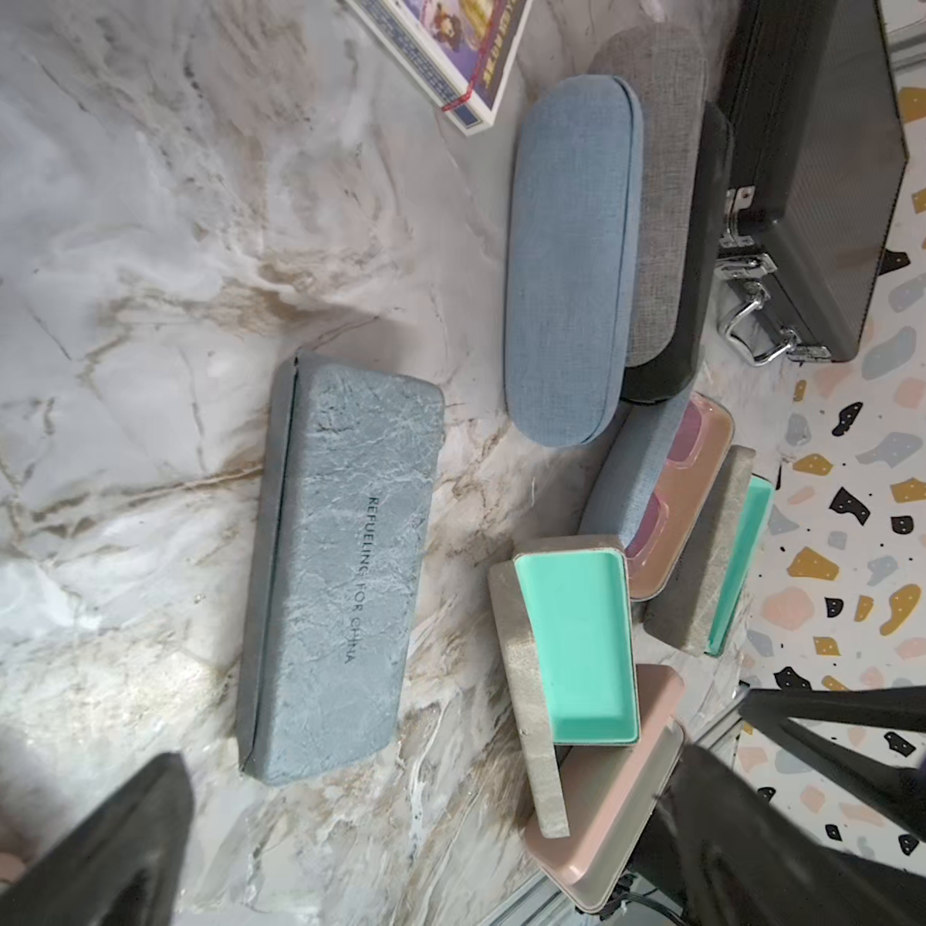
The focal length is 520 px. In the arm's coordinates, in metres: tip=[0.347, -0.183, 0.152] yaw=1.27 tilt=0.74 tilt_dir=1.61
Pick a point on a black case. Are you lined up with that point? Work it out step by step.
Black case: at (809, 101)
Where the gripper would land, going straight down: (192, 553)
Error right in the image ≈ 0.386 m
Error up in the image ≈ 0.214 m
Image right, in the arm's axes = (cos(yaw), sin(yaw)) = (cos(1.27), sin(1.27)) = (0.296, 0.955)
Image up, in the arm's axes = (-sin(yaw), cos(yaw)) = (-0.955, 0.296)
Move = error right * image right + error up * image up = 0.386 * (0.296, 0.955) + 0.214 * (-0.955, 0.296) = (-0.090, 0.432) m
Target = tip + move = (0.347, -0.183) + (-0.090, 0.432) = (0.257, 0.249) m
Length of the move = sqrt((-0.090)^2 + 0.432^2) = 0.441 m
Lined up (within 0.02 m)? 0.441 >= 0.02, so no
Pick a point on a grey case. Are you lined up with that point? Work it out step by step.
Grey case: at (356, 422)
Where the gripper would land, going straight down: (192, 553)
Error right in the image ≈ 0.053 m
Error up in the image ≈ 0.045 m
Image right, in the arm's axes = (cos(yaw), sin(yaw)) = (cos(1.27), sin(1.27)) = (0.296, 0.955)
Image up, in the arm's axes = (-sin(yaw), cos(yaw)) = (-0.955, 0.296)
Move = error right * image right + error up * image up = 0.053 * (0.296, 0.955) + 0.045 * (-0.955, 0.296) = (-0.027, 0.064) m
Target = tip + move = (0.347, -0.183) + (-0.027, 0.064) = (0.320, -0.119) m
Length of the move = sqrt((-0.027)^2 + 0.064^2) = 0.069 m
Lined up (within 0.02 m)? 0.069 >= 0.02, so no
